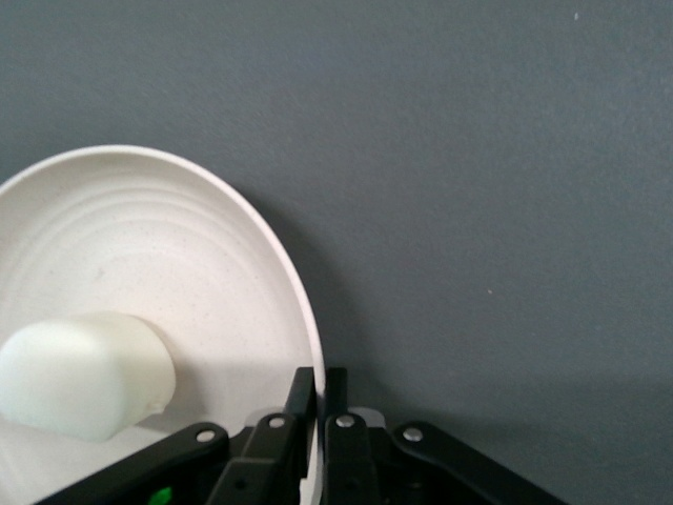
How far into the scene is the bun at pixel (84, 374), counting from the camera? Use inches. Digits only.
5.8
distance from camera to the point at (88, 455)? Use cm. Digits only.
19.5
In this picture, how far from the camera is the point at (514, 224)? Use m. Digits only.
0.161
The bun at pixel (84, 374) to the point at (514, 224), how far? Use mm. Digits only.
173
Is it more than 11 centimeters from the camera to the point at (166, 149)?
yep
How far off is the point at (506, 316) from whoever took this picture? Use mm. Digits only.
162
